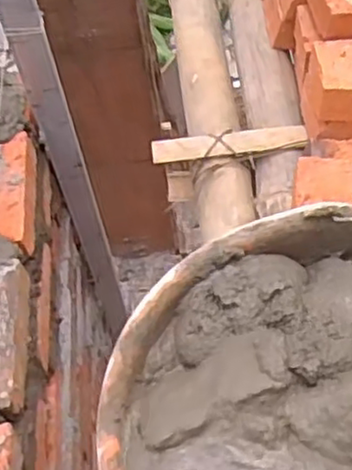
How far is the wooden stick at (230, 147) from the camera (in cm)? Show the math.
Endpoints: (152, 154), (307, 135)
Physical size ≈ 16.4 cm
Size in pixels = √((307 - 152)² + (154 - 135)²) = 156 px
Focal length ≈ 680 px
Distance from the camera = focal length × physical size / size in pixels = 680 × 16.4 / 156 = 71.5 cm
